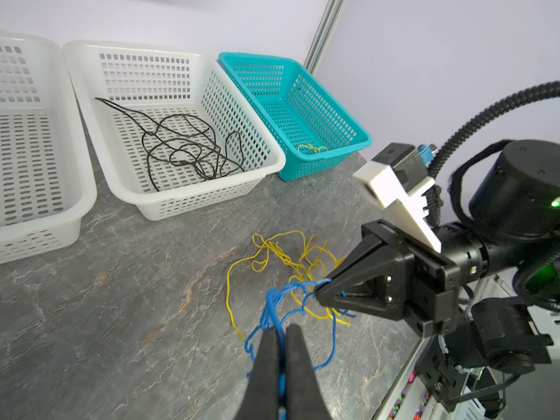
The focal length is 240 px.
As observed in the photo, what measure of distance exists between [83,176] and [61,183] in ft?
0.444

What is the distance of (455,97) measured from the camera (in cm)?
57.9

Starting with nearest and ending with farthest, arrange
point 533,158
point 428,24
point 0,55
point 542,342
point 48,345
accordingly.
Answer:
point 533,158 → point 48,345 → point 542,342 → point 0,55 → point 428,24

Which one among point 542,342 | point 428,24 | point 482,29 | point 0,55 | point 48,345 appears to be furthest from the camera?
point 428,24

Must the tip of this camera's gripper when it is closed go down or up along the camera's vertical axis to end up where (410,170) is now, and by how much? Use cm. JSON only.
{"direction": "up", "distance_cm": 7.8}

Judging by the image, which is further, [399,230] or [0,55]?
[0,55]

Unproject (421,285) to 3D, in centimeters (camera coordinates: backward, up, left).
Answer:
(-20.3, -6.0, -12.0)

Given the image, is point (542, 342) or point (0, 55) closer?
point (542, 342)

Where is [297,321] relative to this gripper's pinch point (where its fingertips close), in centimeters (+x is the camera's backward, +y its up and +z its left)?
(-27.6, -11.2, -2.9)

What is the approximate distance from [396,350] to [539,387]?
0.328 metres

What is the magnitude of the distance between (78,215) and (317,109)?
0.587m

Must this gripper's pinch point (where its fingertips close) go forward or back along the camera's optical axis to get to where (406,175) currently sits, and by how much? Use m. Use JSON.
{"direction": "forward", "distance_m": 0.093}

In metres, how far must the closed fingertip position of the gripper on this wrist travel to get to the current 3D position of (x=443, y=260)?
0.165

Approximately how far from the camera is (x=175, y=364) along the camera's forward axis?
0.946 ft

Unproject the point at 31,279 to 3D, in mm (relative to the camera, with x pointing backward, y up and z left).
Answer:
(-283, -79, 301)

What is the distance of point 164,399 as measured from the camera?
268 mm

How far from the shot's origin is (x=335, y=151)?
48.5cm

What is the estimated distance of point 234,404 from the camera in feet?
0.945

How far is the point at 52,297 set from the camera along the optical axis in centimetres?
28.2

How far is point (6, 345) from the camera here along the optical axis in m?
0.247

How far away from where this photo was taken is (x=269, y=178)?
52.7 cm

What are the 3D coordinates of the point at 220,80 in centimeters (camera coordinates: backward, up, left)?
(-50.1, 25.9, 12.7)

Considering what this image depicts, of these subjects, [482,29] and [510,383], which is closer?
[510,383]

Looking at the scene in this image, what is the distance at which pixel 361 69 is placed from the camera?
718 millimetres

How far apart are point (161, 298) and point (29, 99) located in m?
0.401

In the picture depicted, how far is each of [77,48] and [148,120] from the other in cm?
14.2

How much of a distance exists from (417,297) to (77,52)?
23.31 inches
